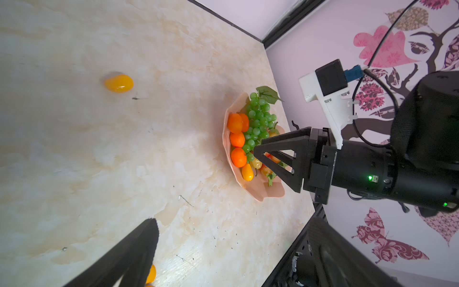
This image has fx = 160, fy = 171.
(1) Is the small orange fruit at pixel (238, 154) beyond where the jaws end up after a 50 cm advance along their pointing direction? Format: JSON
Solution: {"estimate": false}
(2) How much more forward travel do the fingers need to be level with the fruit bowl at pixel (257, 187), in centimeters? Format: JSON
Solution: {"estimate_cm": 22.8}
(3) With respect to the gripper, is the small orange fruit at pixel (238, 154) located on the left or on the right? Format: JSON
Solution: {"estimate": "right"}
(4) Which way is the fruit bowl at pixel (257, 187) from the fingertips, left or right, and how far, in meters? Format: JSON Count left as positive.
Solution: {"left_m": -0.063}
